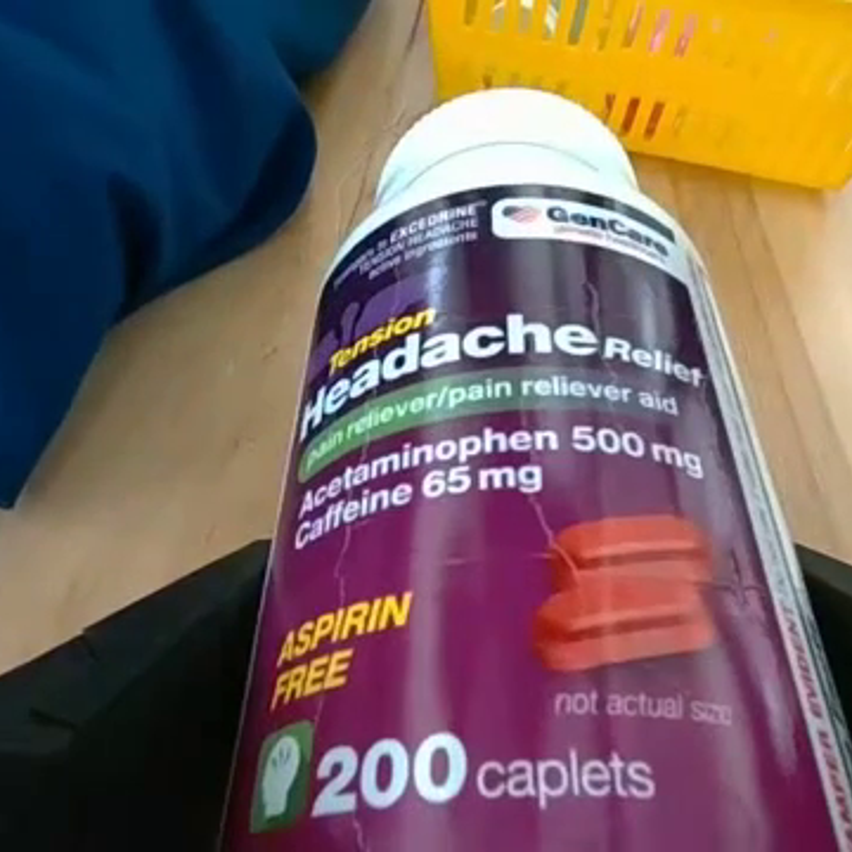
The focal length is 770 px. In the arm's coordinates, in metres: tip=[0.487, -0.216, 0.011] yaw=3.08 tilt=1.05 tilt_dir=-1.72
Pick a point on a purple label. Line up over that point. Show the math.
Purple label: pixel (505, 495)
Where the gripper would land: (525, 566)
Gap right in the picture ≈ -0.012 m
Gap up in the picture ≈ -0.016 m (measured parallel to the ground, though from here the point appears above the landing spot)
Picture right, in the arm's axes = (cos(yaw), sin(yaw)) = (cos(3.08), sin(3.08)) = (-0.998, 0.062)
Picture up, in the arm's axes = (-sin(yaw), cos(yaw)) = (-0.062, -0.998)
Move = gap right × picture right + gap up × picture up = -0.012 × (-0.998, 0.062) + (-0.016) × (-0.062, -0.998) = (0.013, 0.015) m
Goal = tip + move = (0.487, -0.216) + (0.013, 0.015) = (0.500, -0.201) m
Distance to move = √(0.013² + 0.015²) = 0.01985 m
Already lined up (within 0.02 m)? 0.01985 < 0.02, so yes
